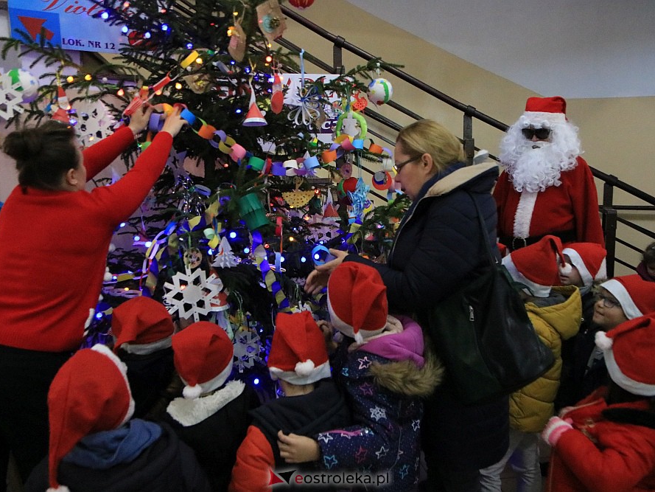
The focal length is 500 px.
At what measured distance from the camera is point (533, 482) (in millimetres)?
2068

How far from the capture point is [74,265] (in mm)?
1592

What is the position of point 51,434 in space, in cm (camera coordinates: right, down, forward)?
(-65, 44, 118)

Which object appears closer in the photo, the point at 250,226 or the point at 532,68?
the point at 250,226

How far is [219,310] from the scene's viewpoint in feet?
6.35

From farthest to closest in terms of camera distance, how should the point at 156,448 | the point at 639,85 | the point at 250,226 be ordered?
1. the point at 639,85
2. the point at 250,226
3. the point at 156,448

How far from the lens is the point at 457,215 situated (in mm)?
1526

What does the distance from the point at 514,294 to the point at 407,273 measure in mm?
354

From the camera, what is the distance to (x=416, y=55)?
485cm

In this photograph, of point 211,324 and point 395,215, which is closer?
point 211,324

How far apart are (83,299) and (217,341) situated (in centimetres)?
51

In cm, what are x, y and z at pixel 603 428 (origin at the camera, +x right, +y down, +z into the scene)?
(86, 57, 157)

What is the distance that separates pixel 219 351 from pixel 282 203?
1.08 meters

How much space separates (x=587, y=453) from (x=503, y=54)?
4.27 metres

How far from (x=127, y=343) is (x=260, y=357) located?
70 cm

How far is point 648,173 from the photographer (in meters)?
4.80

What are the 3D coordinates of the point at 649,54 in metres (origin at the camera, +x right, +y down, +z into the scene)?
(2.96, -1.76, 4.61)

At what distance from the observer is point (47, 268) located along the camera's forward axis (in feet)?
5.11

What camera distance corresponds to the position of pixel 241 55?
75.5 inches

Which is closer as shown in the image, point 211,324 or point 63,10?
point 211,324

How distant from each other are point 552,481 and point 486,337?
56 cm

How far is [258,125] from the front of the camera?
2.05 meters

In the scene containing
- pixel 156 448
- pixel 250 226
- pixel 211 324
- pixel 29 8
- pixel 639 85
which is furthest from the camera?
pixel 639 85
